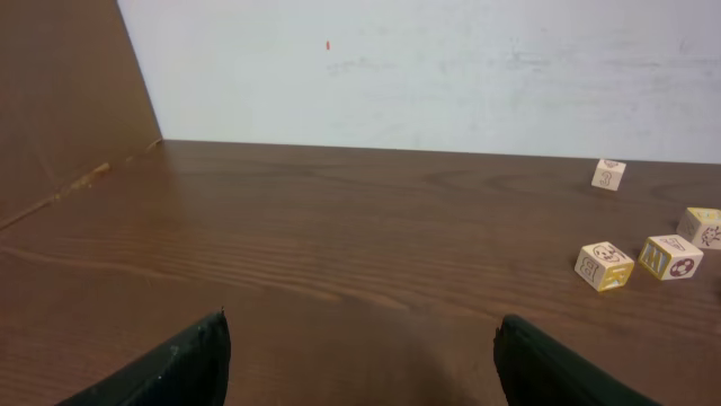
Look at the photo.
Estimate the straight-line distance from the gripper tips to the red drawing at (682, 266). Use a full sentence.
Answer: The gap from the gripper tips to the red drawing at (682, 266) is around 37.0 cm.
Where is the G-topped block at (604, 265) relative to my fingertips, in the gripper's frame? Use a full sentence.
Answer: The TCP reaches the G-topped block at (604, 265) after a tool-frame translation of 20.9 cm to the right, 11.4 cm down and 18.8 cm forward.
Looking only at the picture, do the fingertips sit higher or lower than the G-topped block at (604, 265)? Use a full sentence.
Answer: The fingertips are lower in the picture.
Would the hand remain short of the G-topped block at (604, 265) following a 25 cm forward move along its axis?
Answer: Nope
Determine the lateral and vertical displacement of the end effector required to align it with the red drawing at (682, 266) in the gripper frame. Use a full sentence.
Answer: To line the gripper up with the red drawing at (682, 266) in its own frame, it should move 28.8 cm to the right and 12.2 cm down.
